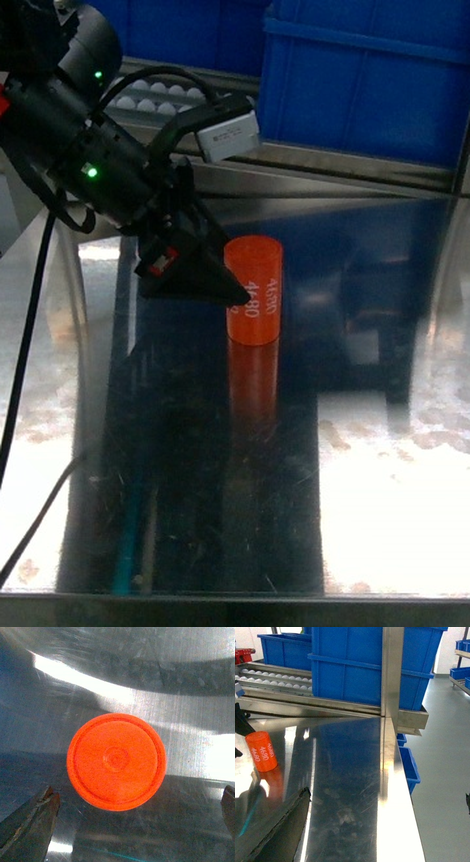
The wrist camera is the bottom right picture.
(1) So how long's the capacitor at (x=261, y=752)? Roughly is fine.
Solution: close to 9 centimetres
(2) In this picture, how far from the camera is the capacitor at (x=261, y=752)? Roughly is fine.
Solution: Around 42 centimetres.
